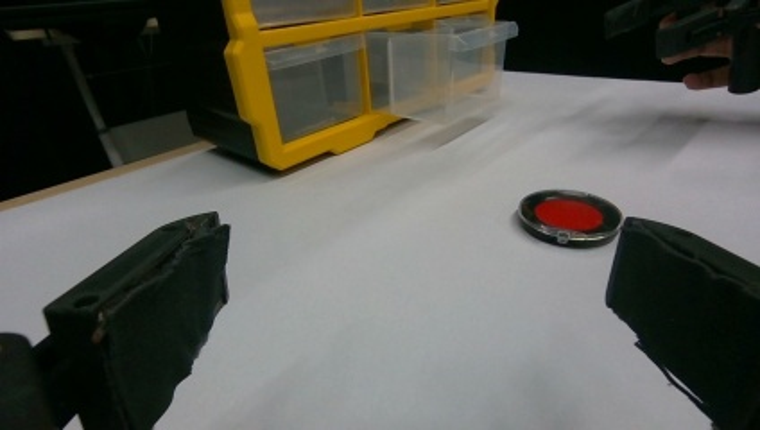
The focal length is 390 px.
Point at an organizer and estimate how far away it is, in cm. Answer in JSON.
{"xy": [309, 74], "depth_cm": 34.8}
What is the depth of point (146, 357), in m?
0.063
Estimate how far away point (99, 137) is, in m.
1.404
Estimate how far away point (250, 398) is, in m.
0.156
